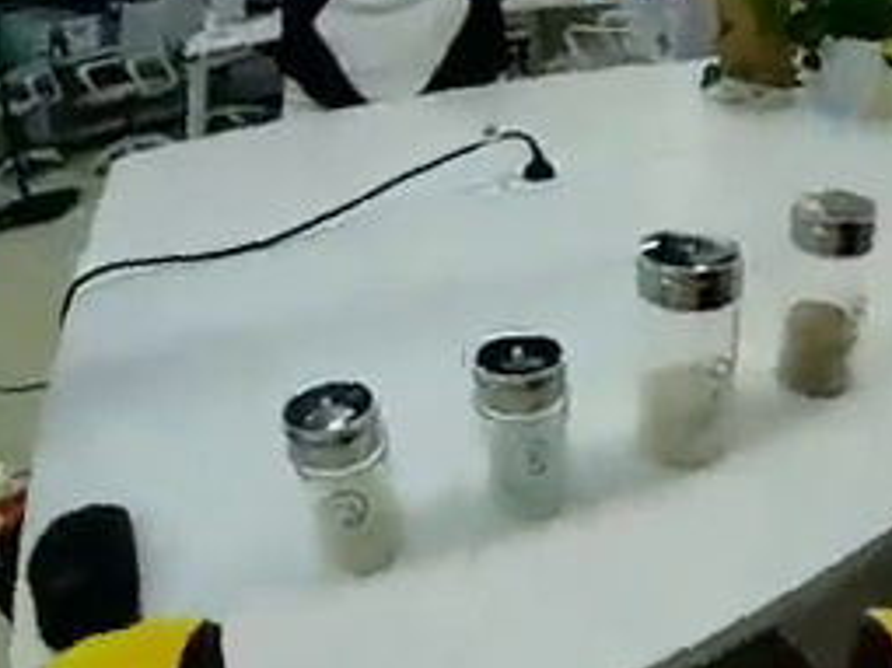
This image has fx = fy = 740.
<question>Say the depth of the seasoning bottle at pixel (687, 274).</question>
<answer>Roughly 34.8 centimetres.</answer>
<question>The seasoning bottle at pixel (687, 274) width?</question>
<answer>roughly 4.8 centimetres</answer>
